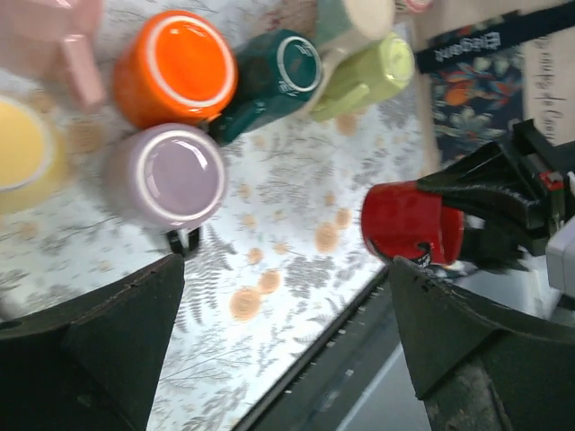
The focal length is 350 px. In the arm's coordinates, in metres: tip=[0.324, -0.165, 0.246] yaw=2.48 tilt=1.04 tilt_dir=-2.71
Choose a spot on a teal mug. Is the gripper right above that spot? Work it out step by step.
Teal mug: at (278, 62)
Where the gripper would land: (133, 239)
Offset right in the picture ≈ 0.081 m
Offset up in the picture ≈ 0.151 m
Picture right, in the arm's axes = (cos(yaw), sin(yaw)) = (cos(2.48), sin(2.48)) = (-0.789, 0.614)
Picture up, in the arm's axes = (-sin(yaw), cos(yaw)) = (-0.614, -0.789)
Move = offset right · picture right + offset up · picture up = 0.081 · (-0.789, 0.614) + 0.151 · (-0.614, -0.789) = (-0.157, -0.069) m
Target = tip + move = (0.324, -0.165) + (-0.157, -0.069) = (0.167, -0.234) m
Distance to move = √((-0.157)² + (-0.069)²) = 0.171 m
Lined up (within 0.02 m)? 0.171 ≥ 0.02, so no
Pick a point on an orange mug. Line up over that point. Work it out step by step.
Orange mug: at (176, 72)
Where the gripper would land: (133, 239)
Offset right in the picture ≈ 0.006 m
Offset up in the picture ≈ 0.133 m
Picture right, in the arm's axes = (cos(yaw), sin(yaw)) = (cos(2.48), sin(2.48)) = (-0.789, 0.614)
Picture up, in the arm's axes = (-sin(yaw), cos(yaw)) = (-0.614, -0.789)
Move = offset right · picture right + offset up · picture up = 0.006 · (-0.789, 0.614) + 0.133 · (-0.614, -0.789) = (-0.086, -0.101) m
Target = tip + move = (0.324, -0.165) + (-0.086, -0.101) = (0.238, -0.266) m
Distance to move = √((-0.086)² + (-0.101)²) = 0.133 m
Lined up before the move (within 0.02 m)? 0.133 ≥ 0.02, so no
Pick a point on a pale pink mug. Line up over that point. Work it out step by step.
Pale pink mug: at (47, 35)
Where the gripper would land: (133, 239)
Offset right in the picture ≈ -0.076 m
Offset up in the picture ≈ 0.133 m
Picture right, in the arm's axes = (cos(yaw), sin(yaw)) = (cos(2.48), sin(2.48)) = (-0.789, 0.614)
Picture up, in the arm's axes = (-sin(yaw), cos(yaw)) = (-0.614, -0.789)
Move = offset right · picture right + offset up · picture up = -0.076 · (-0.789, 0.614) + 0.133 · (-0.614, -0.789) = (-0.022, -0.152) m
Target = tip + move = (0.324, -0.165) + (-0.022, -0.152) = (0.302, -0.317) m
Distance to move = √((-0.022)² + (-0.152)²) = 0.154 m
Lined up before the move (within 0.02 m)? 0.154 ≥ 0.02, so no
